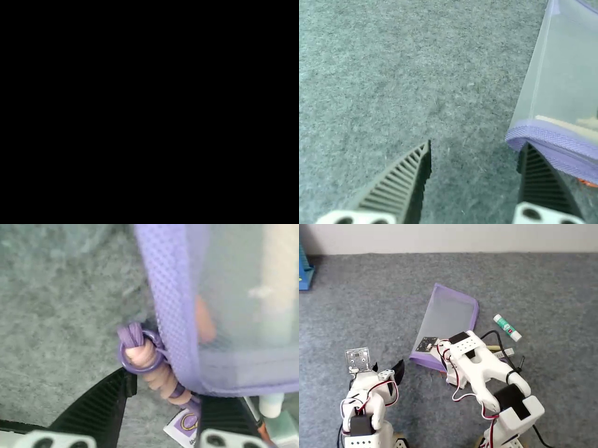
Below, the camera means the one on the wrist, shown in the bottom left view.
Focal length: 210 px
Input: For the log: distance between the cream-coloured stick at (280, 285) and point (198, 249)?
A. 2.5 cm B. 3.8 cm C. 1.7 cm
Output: B
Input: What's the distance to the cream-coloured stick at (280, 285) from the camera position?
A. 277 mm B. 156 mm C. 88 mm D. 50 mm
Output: C
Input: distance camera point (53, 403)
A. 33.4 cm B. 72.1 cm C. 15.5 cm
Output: C
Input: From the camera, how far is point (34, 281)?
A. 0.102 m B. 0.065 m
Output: A
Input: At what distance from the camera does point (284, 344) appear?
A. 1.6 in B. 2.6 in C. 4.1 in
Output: C
